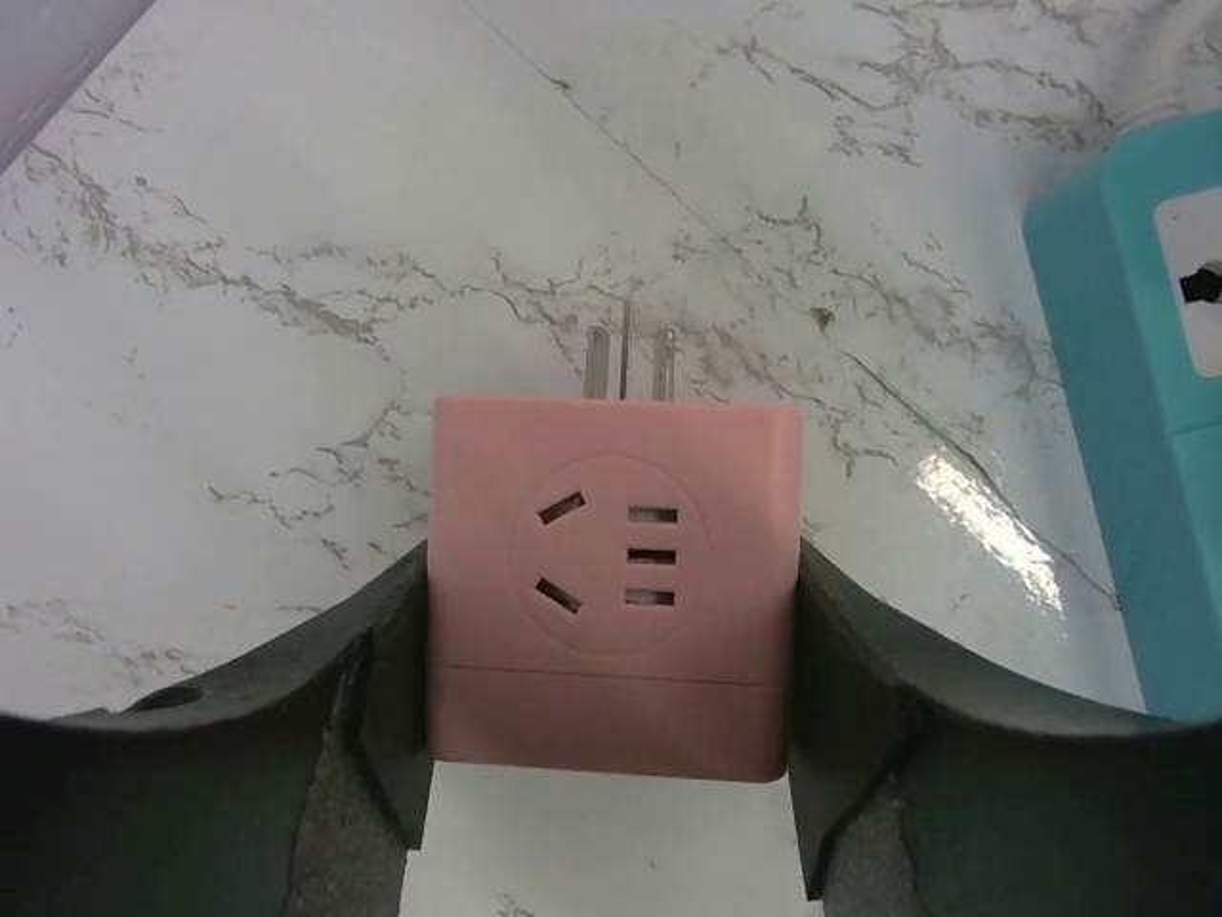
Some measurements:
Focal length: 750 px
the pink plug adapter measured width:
58 mm.
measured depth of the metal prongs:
176 mm.
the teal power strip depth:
141 mm.
